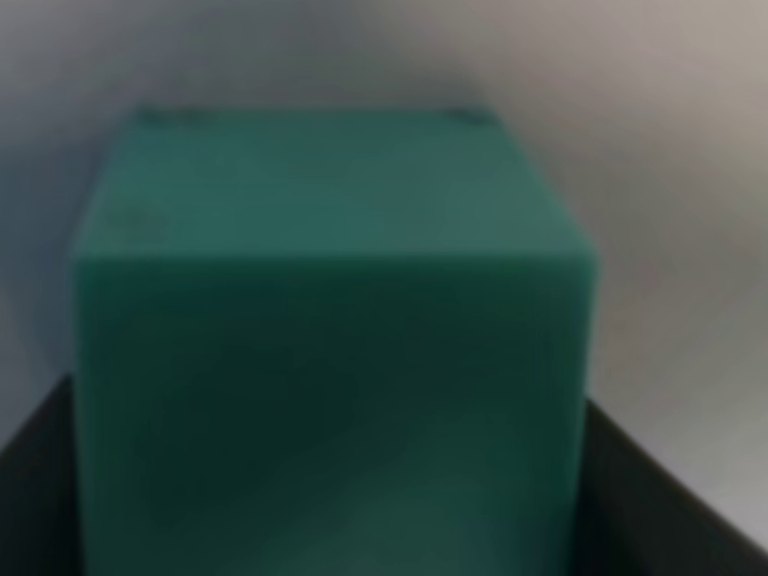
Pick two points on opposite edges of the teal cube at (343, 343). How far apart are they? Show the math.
Physical size ≈ 4.1 cm
Opposite edges: (76, 343), (588, 343)
Apparent size = 588 − 76 = 512 px
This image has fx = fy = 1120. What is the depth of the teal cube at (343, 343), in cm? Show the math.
Distance from the camera = focal length × physical size ÷ apparent size = 1120 × 4.1 ÷ 512 = 9.0 cm
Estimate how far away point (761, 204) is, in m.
0.12
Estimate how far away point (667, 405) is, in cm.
12.8
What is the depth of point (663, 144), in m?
0.12
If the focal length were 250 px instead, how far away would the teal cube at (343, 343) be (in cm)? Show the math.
Distance from the camera = focal length × physical size ÷ apparent size = 250 × 4.1 ÷ 512 = 2.0 cm
